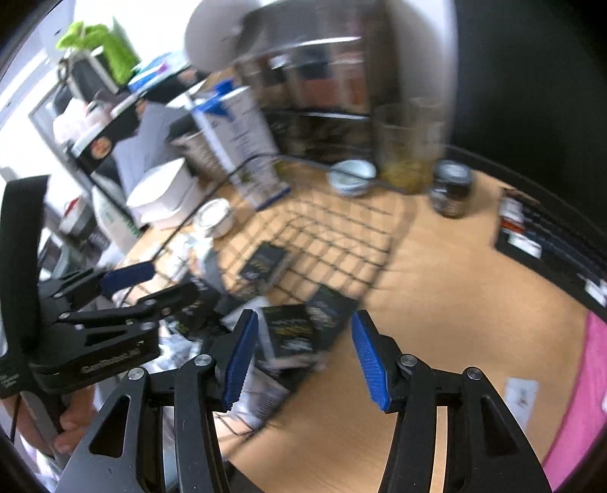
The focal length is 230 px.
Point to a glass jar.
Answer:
(409, 144)

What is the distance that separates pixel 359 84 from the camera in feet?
0.781

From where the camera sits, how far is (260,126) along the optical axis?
0.298m

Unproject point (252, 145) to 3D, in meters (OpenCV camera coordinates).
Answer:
(-0.075, -0.162, 0.310)

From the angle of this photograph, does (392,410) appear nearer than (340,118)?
Yes

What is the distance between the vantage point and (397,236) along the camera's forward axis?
30.4cm

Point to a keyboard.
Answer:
[550,243]

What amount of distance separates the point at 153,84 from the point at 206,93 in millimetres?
140

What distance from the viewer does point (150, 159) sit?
0.423m

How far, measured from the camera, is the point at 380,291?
271 mm

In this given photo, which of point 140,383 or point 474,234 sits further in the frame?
point 474,234

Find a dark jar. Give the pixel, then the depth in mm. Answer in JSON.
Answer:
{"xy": [452, 189], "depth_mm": 255}

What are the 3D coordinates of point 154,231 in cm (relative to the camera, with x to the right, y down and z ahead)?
(-35.5, -5.7, 47.5)

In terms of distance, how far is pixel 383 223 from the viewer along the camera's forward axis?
0.322 m

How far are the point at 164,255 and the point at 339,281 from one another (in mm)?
348

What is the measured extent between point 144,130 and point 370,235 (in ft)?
1.697

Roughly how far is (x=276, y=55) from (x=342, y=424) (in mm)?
493

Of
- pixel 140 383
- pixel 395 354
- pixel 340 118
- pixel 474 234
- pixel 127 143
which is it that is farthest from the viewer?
pixel 127 143

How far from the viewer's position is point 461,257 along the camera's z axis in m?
0.258

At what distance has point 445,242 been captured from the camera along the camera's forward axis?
27.6 centimetres
